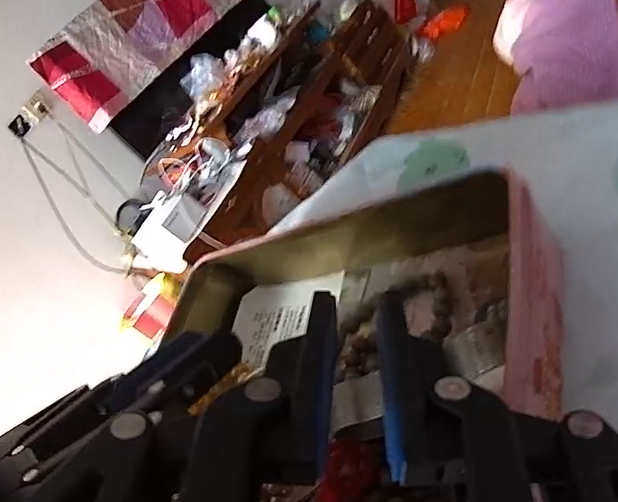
1. How far back from the lens is the point at (278, 88)?
a) 234 centimetres
b) 156 centimetres
b
2. Tell me the distance from the camera to the point at (45, 38).
a) 123 centimetres
b) 543 centimetres
c) 258 centimetres
a
3. Now find how far the point at (530, 288) is from the point at (511, 378).
a) 5 centimetres
b) 3 centimetres
b
4. Does the point at (70, 349) lie farther from the camera than the point at (511, 378)?
a) Yes
b) No
a
5. How far away from the viewer does the point at (530, 288) sit?
a) 11 centimetres
b) 20 centimetres
a
6. Work out whether the point at (438, 426) or the point at (152, 401) is the more distant one.
a) the point at (152, 401)
b) the point at (438, 426)
a
7. what is distance between the point at (152, 401) and the point at (70, 349)
a) 78 centimetres
b) 141 centimetres
c) 23 centimetres
d) 43 centimetres
b
